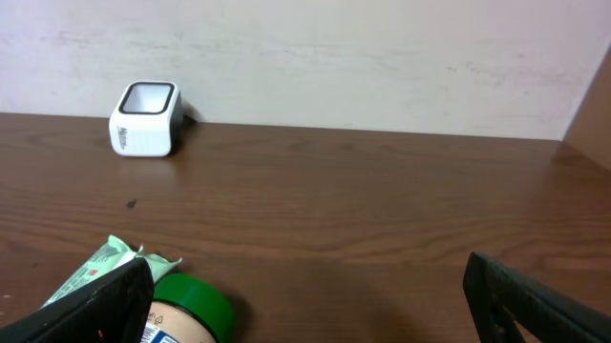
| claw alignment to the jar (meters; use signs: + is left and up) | 0.07, -0.09 |
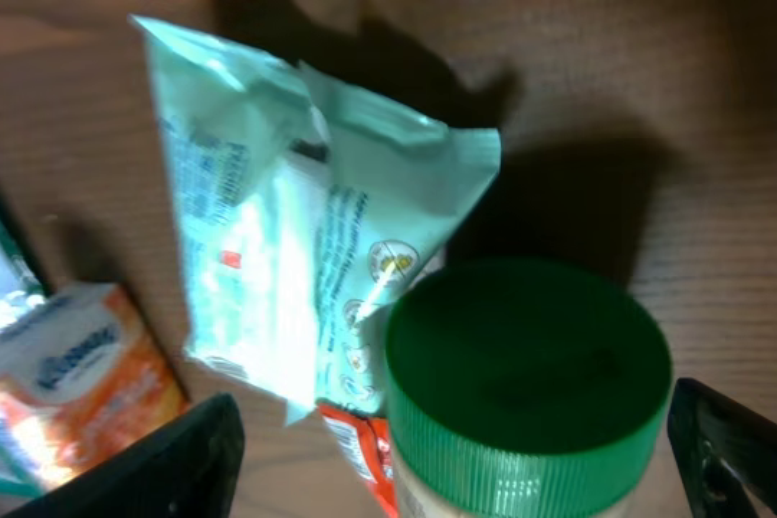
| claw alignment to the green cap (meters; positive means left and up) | -0.02, 0.01 |
